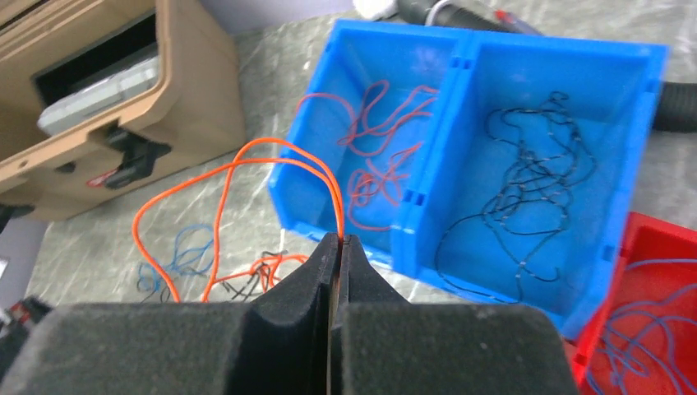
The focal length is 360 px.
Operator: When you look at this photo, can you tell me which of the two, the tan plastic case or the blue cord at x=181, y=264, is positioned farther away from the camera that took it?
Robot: the blue cord
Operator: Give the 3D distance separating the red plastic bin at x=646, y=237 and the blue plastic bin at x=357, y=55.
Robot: about 33.9 centimetres
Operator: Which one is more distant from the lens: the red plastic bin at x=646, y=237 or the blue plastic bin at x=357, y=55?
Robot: the blue plastic bin
